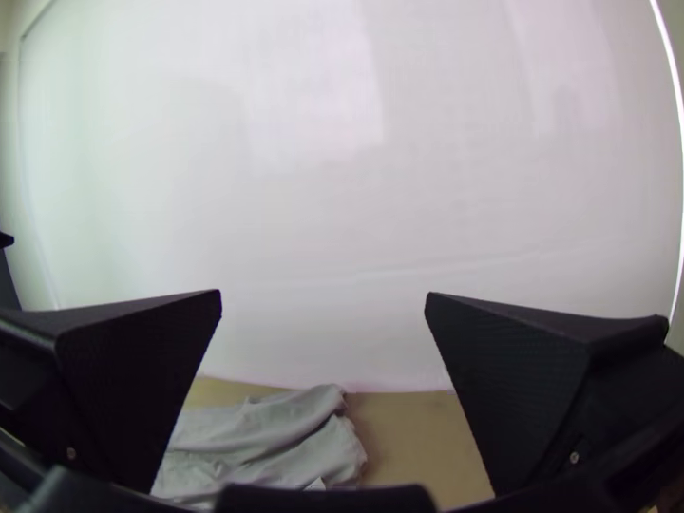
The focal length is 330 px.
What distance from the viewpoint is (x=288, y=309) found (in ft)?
1.937

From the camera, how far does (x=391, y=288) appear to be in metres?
0.534

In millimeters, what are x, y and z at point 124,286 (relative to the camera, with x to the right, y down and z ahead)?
(-545, 92, 695)

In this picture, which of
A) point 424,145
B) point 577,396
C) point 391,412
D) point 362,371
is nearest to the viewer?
point 577,396

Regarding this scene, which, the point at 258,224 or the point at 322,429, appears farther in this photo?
the point at 258,224

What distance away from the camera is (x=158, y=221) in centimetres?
60.7

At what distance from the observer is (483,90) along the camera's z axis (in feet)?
1.333

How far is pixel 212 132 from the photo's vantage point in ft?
1.705

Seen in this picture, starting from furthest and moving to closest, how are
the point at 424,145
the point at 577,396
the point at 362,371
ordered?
the point at 362,371 → the point at 424,145 → the point at 577,396

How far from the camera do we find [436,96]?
1.394ft

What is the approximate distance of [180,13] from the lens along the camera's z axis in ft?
1.499

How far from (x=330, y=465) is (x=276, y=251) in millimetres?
363

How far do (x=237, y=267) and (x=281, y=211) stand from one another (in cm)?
14.5

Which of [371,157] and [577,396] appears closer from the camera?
[577,396]

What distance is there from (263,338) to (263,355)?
4.4 centimetres

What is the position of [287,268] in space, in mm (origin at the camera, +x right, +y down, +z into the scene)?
(-95, 21, 565)

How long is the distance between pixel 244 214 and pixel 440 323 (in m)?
0.505

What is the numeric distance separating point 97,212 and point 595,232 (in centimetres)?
107.6

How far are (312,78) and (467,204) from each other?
1.022 feet

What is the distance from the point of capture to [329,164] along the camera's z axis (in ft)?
1.619

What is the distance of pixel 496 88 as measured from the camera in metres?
0.400

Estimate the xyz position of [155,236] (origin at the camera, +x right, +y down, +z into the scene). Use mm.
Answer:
(-399, -35, 619)
